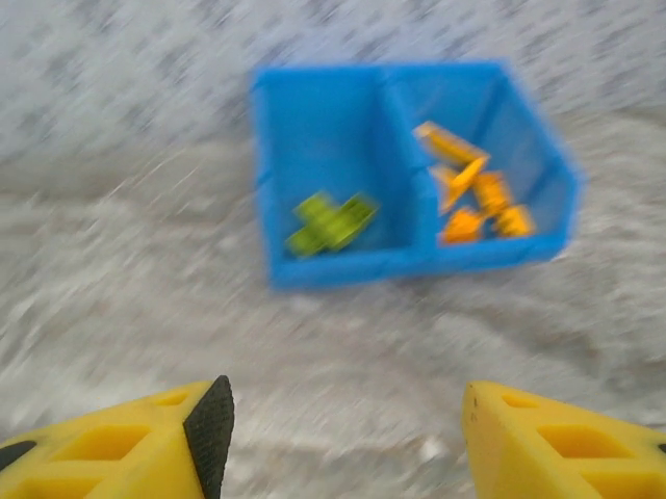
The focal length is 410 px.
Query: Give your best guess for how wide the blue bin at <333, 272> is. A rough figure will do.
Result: 0.30m.
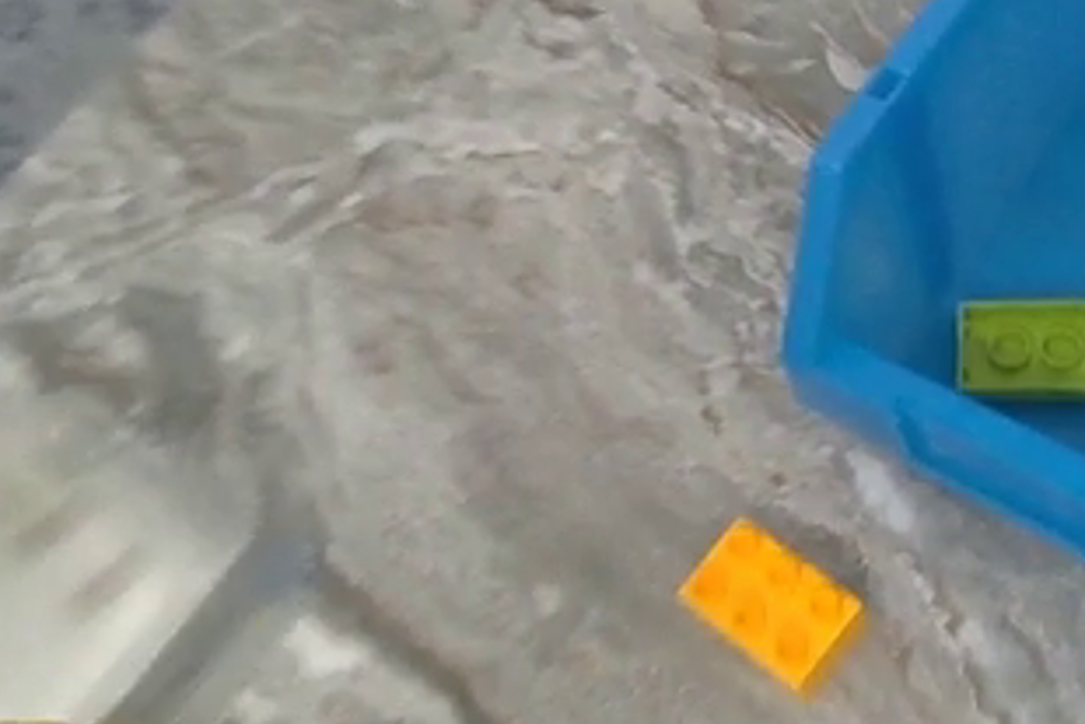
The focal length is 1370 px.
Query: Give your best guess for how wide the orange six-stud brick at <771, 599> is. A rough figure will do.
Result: 0.03m.
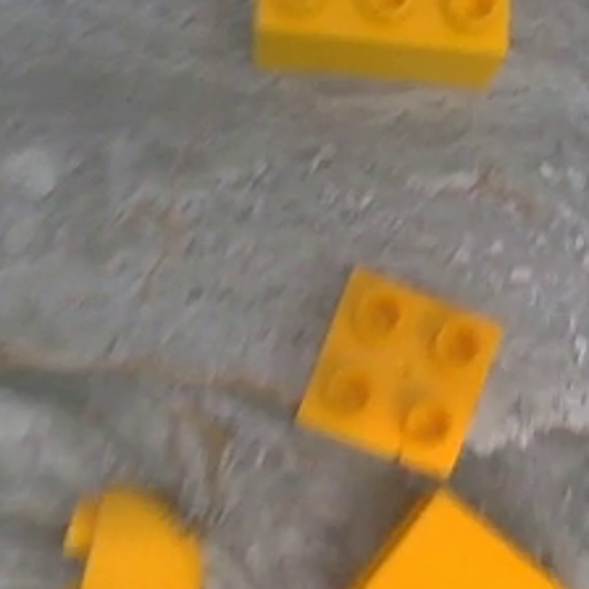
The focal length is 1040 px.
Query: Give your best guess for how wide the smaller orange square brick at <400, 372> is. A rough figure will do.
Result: 0.03m.
